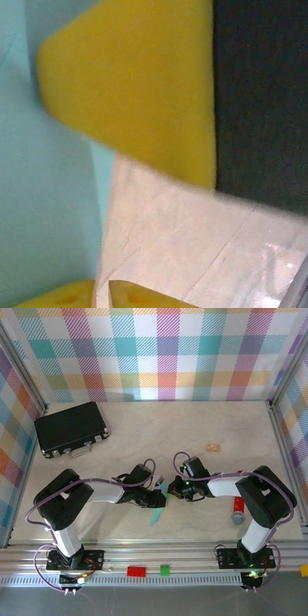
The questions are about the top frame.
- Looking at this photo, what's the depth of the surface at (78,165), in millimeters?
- 84 millimeters.
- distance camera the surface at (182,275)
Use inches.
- 5.2 inches.
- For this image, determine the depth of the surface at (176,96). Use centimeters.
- 5.0 centimeters.
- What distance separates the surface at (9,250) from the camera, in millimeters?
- 72 millimeters.
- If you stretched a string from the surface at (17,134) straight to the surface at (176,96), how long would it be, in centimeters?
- 3.6 centimeters.
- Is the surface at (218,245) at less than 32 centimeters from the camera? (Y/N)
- Y.
